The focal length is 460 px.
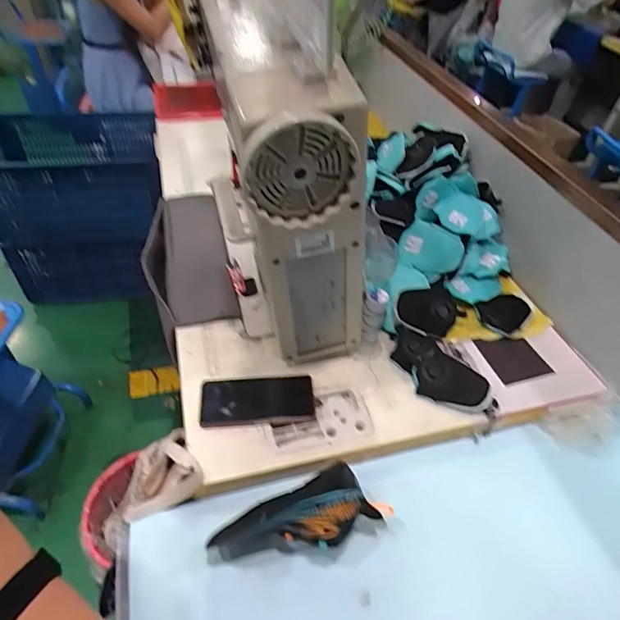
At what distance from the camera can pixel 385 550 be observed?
581 mm

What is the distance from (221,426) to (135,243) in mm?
1139

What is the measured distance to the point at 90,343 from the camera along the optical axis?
5.180ft

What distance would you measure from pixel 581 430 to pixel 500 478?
154mm

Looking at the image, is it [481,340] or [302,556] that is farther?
[481,340]

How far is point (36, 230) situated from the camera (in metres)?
1.364

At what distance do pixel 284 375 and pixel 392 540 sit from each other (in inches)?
10.59

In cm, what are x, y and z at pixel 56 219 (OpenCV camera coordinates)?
(-76.0, -27.1, 136.4)

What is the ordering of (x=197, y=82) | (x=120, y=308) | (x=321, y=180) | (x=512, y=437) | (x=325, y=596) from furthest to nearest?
(x=120, y=308) → (x=197, y=82) → (x=512, y=437) → (x=325, y=596) → (x=321, y=180)

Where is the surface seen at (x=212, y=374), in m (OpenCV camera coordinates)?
(-0.146, 0.097, 0.685)

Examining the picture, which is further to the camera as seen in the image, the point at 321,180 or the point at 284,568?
the point at 284,568

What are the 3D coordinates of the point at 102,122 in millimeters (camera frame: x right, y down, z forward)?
(-682, -615, 1495)

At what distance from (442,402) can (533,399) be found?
15.7cm

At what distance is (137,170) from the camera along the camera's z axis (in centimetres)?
127.0

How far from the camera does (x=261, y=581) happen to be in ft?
1.780

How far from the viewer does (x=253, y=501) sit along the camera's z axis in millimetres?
590

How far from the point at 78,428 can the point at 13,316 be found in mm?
461

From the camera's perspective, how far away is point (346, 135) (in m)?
0.422

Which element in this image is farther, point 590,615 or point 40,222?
point 40,222

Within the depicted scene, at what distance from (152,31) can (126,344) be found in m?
0.955

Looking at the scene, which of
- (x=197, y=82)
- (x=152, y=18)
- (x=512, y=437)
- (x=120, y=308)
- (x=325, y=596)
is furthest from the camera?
(x=120, y=308)

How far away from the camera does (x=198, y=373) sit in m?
0.687

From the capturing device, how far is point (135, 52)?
1.272m
